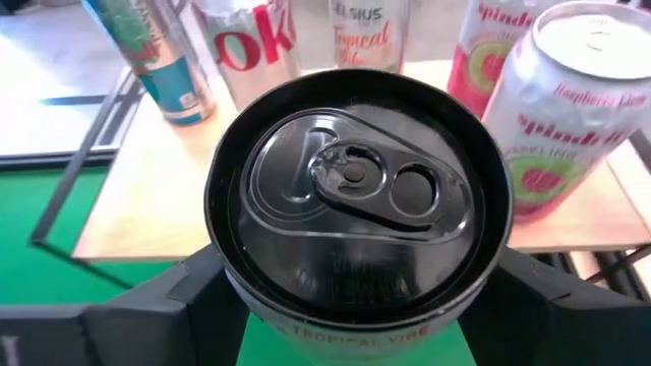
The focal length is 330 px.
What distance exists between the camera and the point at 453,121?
79 millimetres

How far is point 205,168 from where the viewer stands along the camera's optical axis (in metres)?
0.282

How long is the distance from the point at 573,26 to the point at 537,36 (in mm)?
20

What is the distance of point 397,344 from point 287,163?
4.3cm

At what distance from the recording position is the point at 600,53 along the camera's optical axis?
139 mm

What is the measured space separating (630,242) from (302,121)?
0.250 m

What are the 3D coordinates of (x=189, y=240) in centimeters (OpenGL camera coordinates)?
(-10.1, -4.3, -24.8)

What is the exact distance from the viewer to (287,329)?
0.064 meters

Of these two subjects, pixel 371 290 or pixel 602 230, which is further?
pixel 602 230

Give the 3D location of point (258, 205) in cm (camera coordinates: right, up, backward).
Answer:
(-1.4, -0.5, -7.0)

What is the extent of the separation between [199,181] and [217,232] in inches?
8.88

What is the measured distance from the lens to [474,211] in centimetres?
7.0

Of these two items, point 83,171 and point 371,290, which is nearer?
point 371,290

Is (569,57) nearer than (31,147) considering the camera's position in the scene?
Yes

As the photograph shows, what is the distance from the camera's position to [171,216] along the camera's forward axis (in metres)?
0.260

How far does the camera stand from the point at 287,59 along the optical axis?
24.3cm

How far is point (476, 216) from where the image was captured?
0.071 m

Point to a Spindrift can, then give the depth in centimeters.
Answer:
[570,112], 14.0 centimeters
